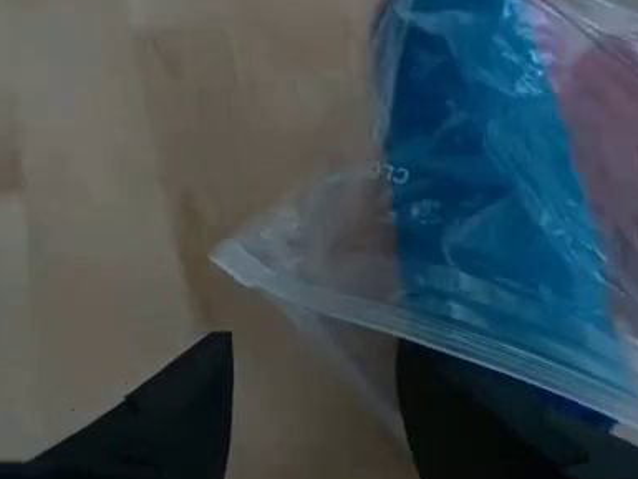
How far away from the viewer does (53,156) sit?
0.543 feet

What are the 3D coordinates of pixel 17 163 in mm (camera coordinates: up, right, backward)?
(24, -95, -162)

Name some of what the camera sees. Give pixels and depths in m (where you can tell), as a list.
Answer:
- clear zip bag (310, 275)
- blue bandage (493, 174): 0.116 m

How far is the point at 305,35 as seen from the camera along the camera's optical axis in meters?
0.215

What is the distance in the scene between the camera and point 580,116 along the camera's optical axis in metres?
0.211

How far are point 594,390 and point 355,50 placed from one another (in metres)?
0.157

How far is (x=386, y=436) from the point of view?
0.469 ft

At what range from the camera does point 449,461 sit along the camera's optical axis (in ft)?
0.271

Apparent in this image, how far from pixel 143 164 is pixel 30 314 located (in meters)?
0.059

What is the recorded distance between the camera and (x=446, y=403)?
83 millimetres

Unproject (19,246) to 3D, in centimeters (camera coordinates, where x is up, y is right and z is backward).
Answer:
(-0.2, -8.8, -14.9)

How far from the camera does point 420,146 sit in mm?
121

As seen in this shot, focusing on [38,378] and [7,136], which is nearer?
[38,378]

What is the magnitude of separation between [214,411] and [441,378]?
0.035 m

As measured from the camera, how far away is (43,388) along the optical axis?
0.131 m

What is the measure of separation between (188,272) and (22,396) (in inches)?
2.16

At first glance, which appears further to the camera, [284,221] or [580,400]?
[284,221]

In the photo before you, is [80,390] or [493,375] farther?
[80,390]
